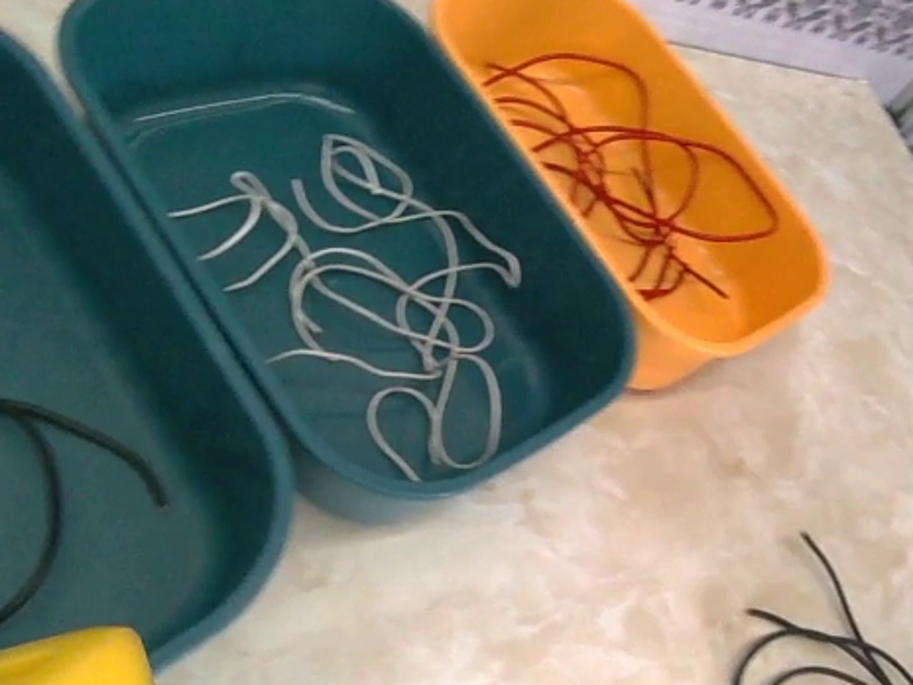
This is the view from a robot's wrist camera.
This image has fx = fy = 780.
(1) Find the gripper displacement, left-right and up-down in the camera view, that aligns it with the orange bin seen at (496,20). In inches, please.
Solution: left: 0.9 and up: 2.7
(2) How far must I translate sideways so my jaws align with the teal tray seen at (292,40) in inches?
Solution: left: 4.6
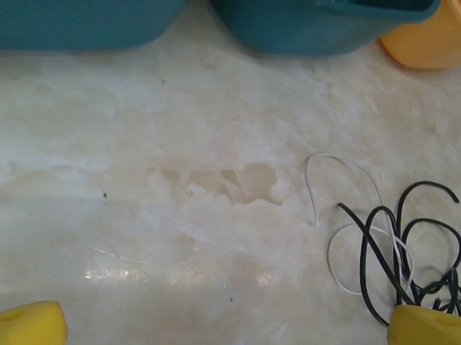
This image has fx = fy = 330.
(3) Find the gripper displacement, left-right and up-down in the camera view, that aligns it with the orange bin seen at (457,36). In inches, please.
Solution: right: 6.8 and up: 3.0
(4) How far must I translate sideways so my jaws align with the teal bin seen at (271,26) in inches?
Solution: right: 1.0
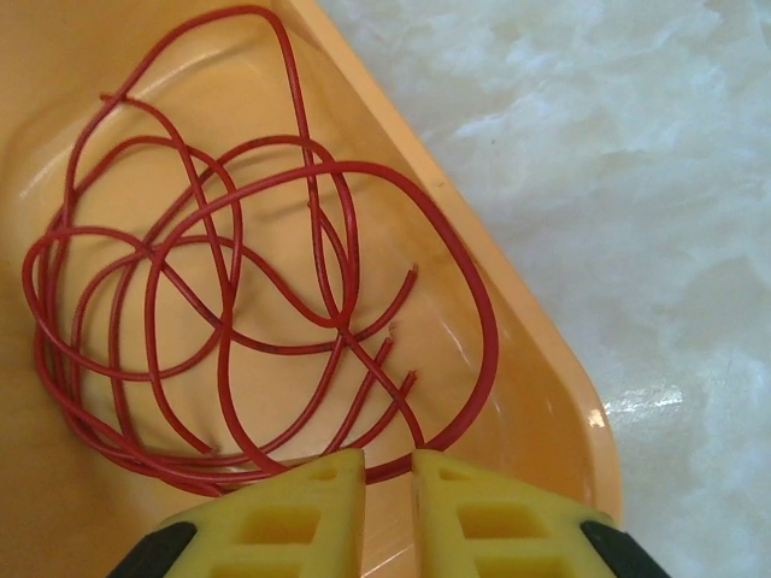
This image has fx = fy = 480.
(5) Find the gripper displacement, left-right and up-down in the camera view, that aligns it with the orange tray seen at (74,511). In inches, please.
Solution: left: 4.1 and down: 2.4
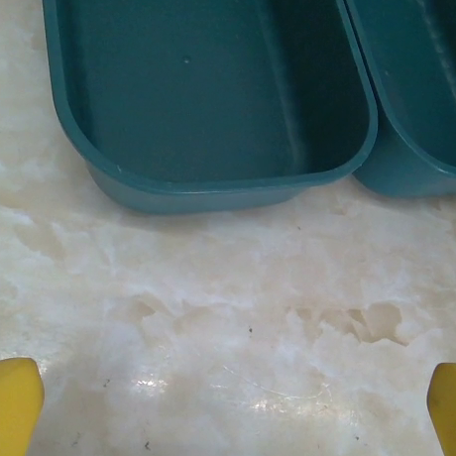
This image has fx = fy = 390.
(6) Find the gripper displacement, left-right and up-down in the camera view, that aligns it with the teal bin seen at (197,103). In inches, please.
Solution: left: 1.0 and up: 1.5
